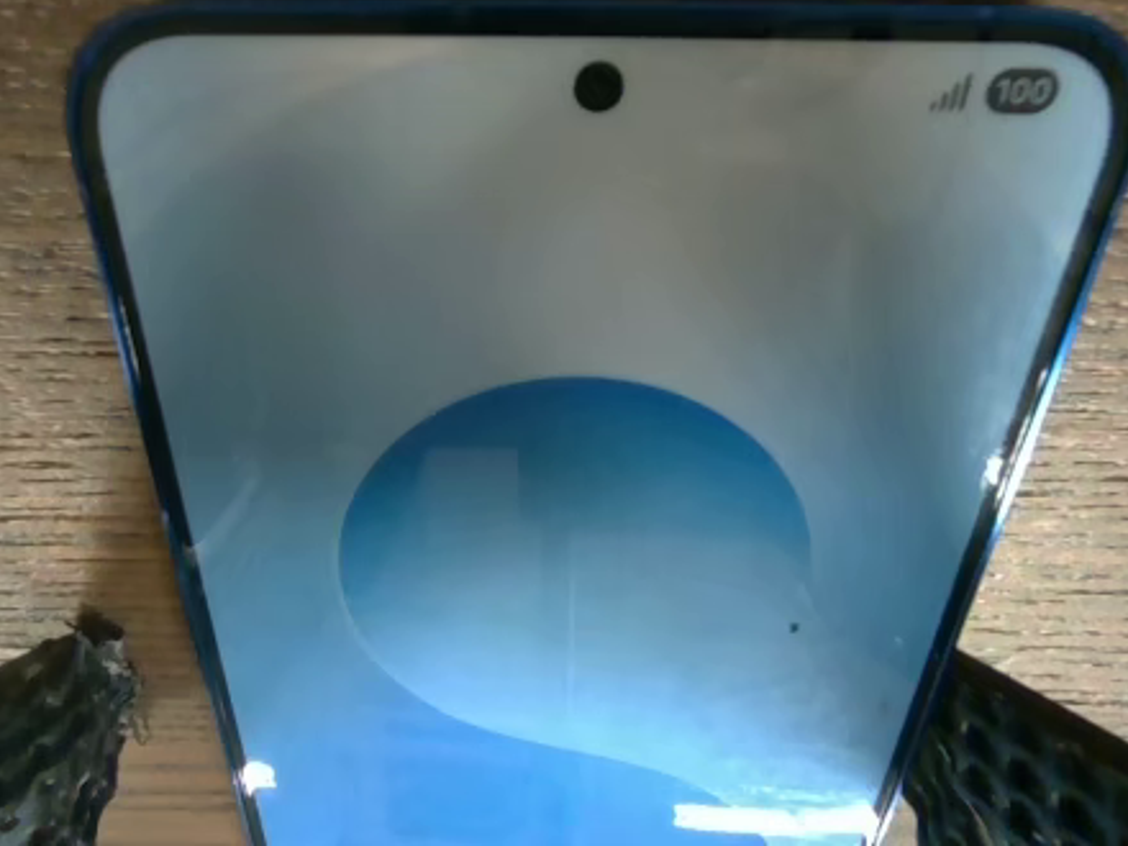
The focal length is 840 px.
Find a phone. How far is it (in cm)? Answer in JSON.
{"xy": [601, 278], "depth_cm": 6.4}
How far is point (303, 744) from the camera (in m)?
0.09
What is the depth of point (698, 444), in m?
0.07
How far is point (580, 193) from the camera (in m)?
0.06
